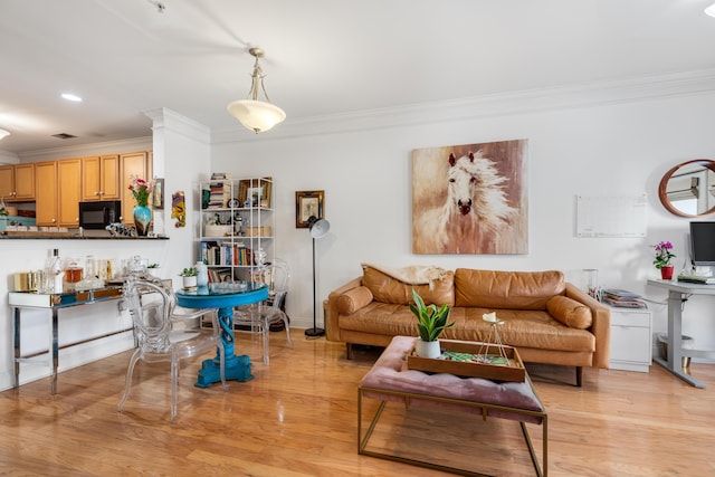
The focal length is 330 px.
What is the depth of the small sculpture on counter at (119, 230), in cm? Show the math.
Opposite edges: (105, 229), (135, 230)
Physical size ≈ 37.6 cm
Apparent size = √((135 - 105)² + (230 - 229)²) = 30 px
Depth = focal length × physical size / apparent size = 330 × 37.6 / 30 = 413.6 cm
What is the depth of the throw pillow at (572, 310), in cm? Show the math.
Opposite edges: (546, 302), (592, 323)
Physical size ≈ 40.6 cm
Apparent size = √((592 - 546)² + (323 - 302)²) = 51 px
Depth = focal length × physical size / apparent size = 330 × 40.6 / 51 = 262.7 cm
